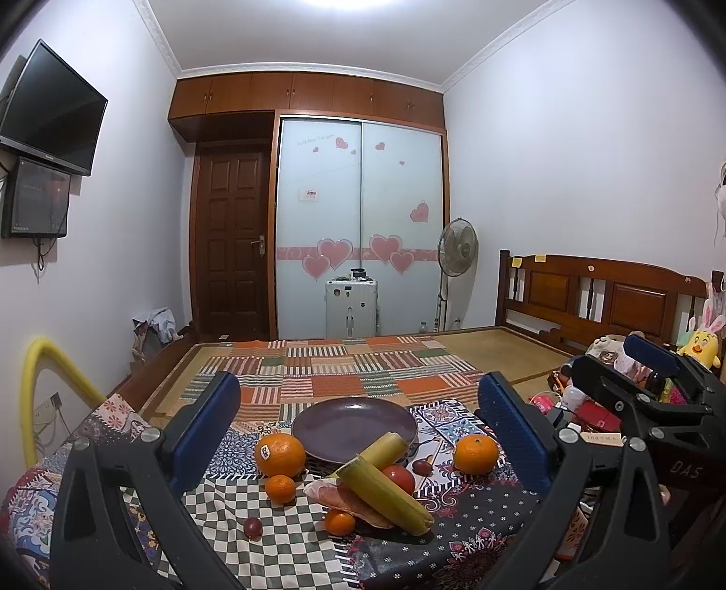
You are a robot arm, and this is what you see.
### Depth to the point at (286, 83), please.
191.7 cm

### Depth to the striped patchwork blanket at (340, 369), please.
114.0 cm

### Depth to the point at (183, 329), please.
252.2 cm

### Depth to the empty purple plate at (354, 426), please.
43.7 cm

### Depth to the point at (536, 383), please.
93.9 cm

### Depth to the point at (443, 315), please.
236.9 cm

